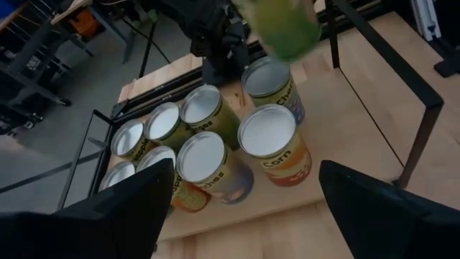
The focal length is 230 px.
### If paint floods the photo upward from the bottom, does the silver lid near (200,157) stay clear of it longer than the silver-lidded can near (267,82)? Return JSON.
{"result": "no"}

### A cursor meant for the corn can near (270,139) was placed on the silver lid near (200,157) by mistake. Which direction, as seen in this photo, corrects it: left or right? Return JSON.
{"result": "right"}

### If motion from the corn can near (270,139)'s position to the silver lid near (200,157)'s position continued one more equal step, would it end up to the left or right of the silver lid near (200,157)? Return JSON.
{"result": "left"}

